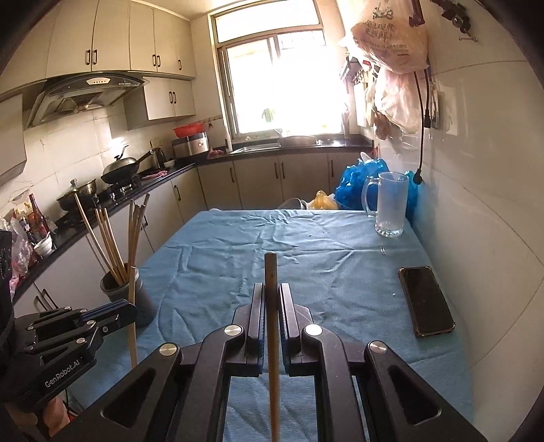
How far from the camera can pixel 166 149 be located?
75.50 inches

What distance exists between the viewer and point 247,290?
386 millimetres

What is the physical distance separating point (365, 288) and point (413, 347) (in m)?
0.15

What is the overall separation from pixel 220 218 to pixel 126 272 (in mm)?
392

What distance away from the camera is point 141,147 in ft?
5.26

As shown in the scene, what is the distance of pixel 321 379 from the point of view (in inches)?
2.21

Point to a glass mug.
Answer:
(391, 204)

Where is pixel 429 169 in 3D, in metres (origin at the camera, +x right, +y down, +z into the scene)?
(0.522, -0.212, 0.502)

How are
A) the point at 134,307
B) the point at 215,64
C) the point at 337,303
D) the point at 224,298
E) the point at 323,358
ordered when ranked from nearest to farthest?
the point at 323,358 < the point at 134,307 < the point at 337,303 < the point at 224,298 < the point at 215,64

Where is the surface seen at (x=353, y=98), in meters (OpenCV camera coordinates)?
(0.741, -1.176, 1.413)

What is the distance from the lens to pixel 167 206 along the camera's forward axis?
53.99 inches

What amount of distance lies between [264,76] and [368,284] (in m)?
2.19

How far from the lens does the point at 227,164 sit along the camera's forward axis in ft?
5.27

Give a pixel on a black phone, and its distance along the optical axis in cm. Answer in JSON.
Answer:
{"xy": [425, 299], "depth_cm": 27.7}

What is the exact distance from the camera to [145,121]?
4.392 feet

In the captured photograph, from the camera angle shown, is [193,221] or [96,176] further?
[96,176]

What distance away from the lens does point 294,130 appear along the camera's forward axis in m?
1.91

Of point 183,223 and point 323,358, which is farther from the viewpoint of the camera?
point 183,223

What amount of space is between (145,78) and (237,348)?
2.00 metres
